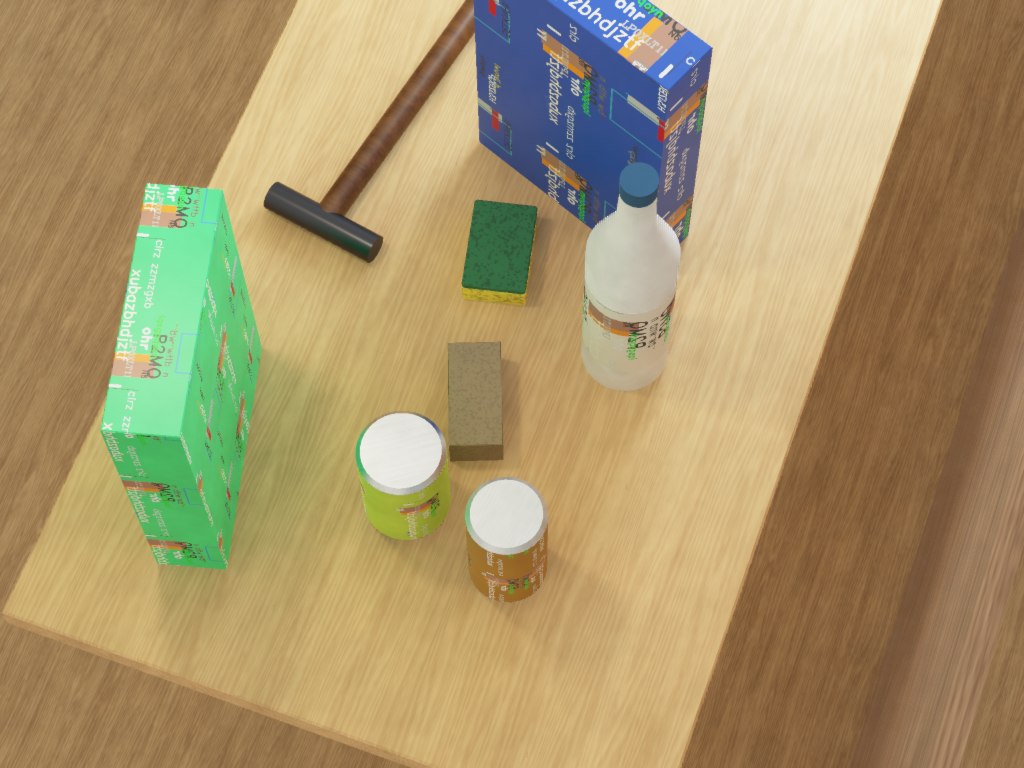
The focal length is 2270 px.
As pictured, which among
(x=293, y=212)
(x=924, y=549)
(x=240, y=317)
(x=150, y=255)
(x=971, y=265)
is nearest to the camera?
(x=150, y=255)

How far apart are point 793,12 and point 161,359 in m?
0.770

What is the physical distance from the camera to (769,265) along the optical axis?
2.022m

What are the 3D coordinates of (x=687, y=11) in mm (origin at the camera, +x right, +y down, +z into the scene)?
(165, -351, 2136)

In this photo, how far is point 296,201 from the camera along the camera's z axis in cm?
202.3

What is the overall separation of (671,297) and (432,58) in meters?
0.387

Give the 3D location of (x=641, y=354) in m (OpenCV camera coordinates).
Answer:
(0.109, -0.025, 1.908)

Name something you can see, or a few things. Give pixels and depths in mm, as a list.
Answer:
- box (183, 377): 1671 mm
- sponge (499, 252): 1997 mm

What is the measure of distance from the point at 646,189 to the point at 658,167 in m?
0.144

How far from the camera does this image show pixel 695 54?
1.755m

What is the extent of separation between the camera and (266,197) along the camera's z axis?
6.656 feet

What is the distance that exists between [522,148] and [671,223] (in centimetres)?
15.4

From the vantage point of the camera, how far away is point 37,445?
9.440 ft

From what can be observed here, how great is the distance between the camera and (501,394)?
1933 millimetres

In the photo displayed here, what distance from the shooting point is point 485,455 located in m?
1.934

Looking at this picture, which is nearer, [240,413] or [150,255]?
[150,255]

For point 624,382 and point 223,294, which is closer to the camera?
point 223,294

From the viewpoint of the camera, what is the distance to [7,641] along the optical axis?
9.083 ft
